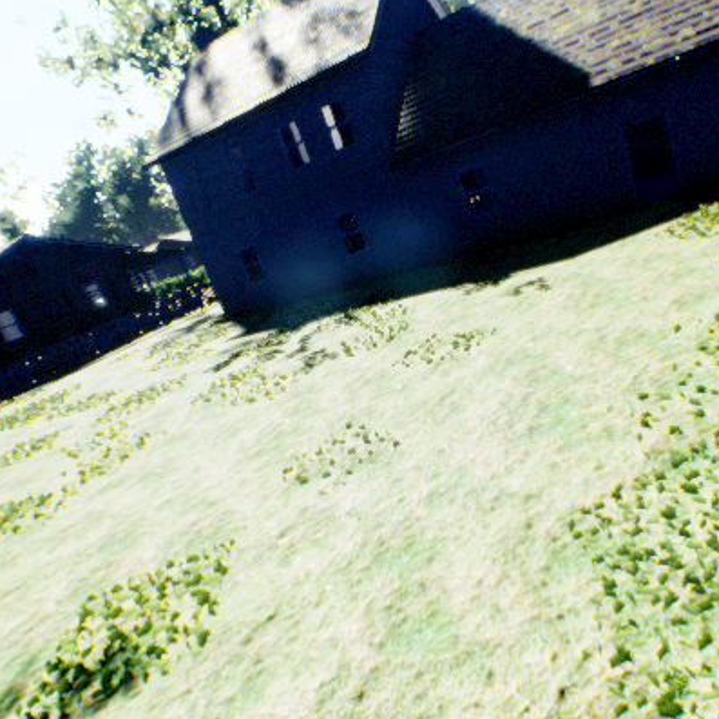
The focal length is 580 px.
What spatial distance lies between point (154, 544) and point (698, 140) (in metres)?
15.8

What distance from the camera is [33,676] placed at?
16.9 feet

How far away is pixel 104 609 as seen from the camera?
18.4 feet

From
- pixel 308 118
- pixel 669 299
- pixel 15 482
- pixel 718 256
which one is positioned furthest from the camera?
pixel 308 118

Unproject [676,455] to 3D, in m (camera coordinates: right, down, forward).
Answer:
(2.54, 0.76, 4.53)

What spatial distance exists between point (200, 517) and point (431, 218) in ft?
47.6

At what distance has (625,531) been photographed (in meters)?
4.01

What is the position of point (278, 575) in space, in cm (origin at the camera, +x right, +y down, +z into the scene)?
(-70, 189, 519)

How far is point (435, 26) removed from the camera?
21280mm

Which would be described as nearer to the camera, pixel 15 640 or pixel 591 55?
pixel 15 640

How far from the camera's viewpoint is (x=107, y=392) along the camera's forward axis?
17398mm

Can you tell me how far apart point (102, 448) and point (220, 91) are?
16.9 meters

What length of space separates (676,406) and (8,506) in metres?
10.4

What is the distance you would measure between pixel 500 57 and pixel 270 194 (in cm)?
940

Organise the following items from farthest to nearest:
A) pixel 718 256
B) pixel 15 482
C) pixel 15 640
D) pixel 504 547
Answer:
1. pixel 15 482
2. pixel 718 256
3. pixel 15 640
4. pixel 504 547

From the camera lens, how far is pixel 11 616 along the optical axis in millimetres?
6329

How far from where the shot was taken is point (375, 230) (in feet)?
66.8

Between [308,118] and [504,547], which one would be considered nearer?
[504,547]

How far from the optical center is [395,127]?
63.6ft

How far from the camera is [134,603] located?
564cm

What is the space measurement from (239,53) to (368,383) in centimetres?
2008

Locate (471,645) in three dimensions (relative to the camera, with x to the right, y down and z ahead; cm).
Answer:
(71, 179, 364)

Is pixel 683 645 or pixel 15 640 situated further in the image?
pixel 15 640
